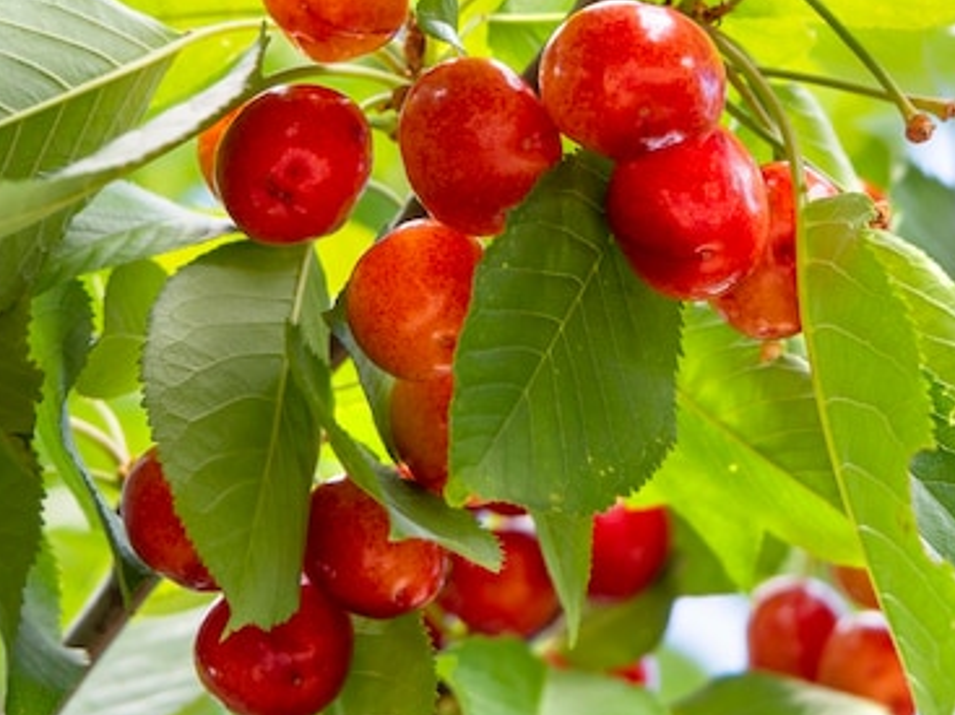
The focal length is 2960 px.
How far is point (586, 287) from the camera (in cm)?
34.8
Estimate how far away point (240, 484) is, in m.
0.348
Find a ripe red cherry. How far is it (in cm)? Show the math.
Pixel: (631, 79)
Endpoints: (542, 71), (724, 84)
Size in the image = sqrt((724 - 542)^2 + (84 - 71)^2) = 182 px
Actual size: about 2.1 cm
Distance from the camera = focal length * actual size / size in the image = 2960 * 2.1 / 182 = 34.2 cm
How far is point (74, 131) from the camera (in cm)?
36.1
